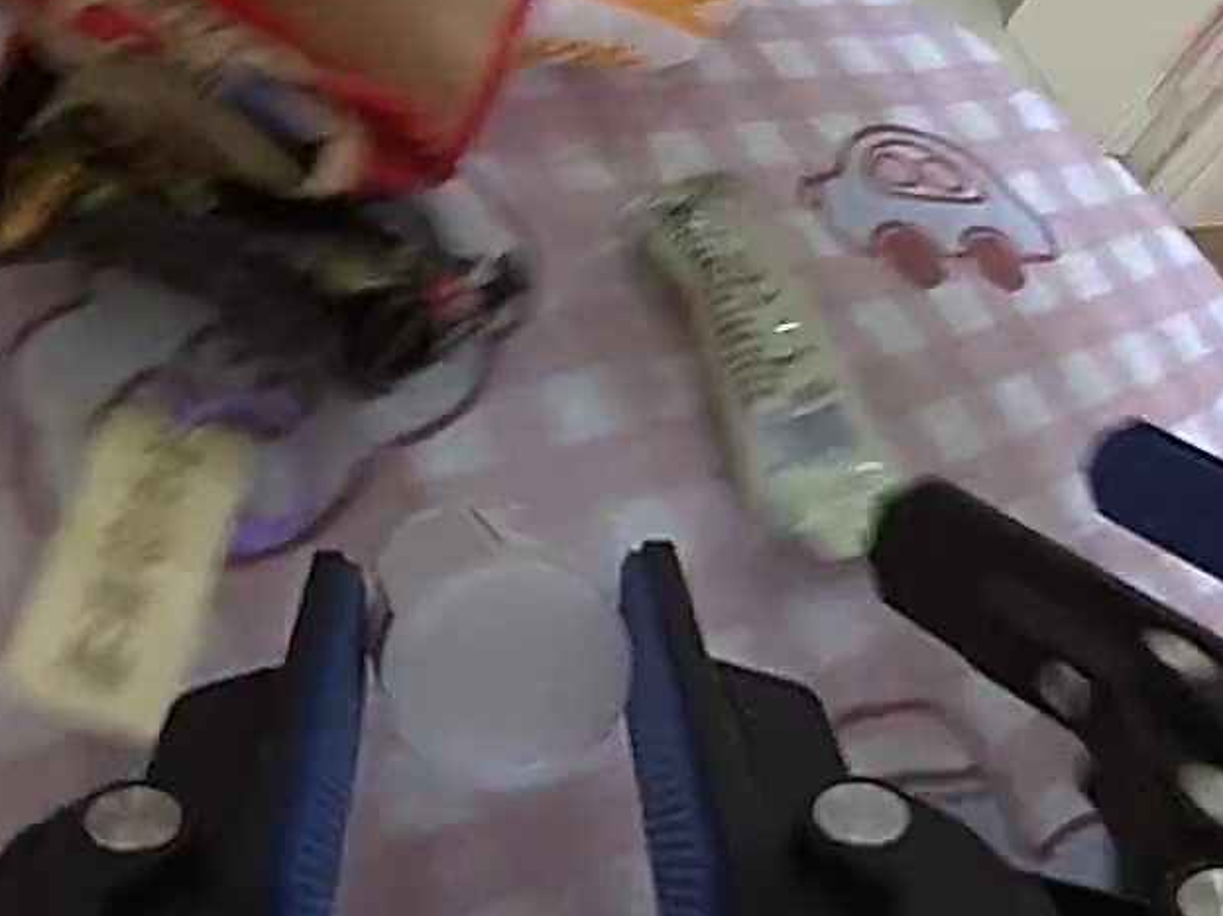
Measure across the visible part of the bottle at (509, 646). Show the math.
True size ~ 2.2 cm
Edges: (384, 653), (620, 641)
Size in the image = sqrt((620 - 384)**2 + (653 - 641)**2) = 236 px
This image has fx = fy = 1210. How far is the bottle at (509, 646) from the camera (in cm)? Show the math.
Distance from the camera = focal length * true size / size in the image = 1210 * 2.2 / 236 = 11.3 cm
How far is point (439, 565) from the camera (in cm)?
11.5
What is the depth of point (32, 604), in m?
0.14
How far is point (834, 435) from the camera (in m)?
0.19
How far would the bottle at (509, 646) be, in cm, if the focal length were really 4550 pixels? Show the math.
Distance from the camera = focal length * true size / size in the image = 4550 * 2.2 / 236 = 42.4 cm
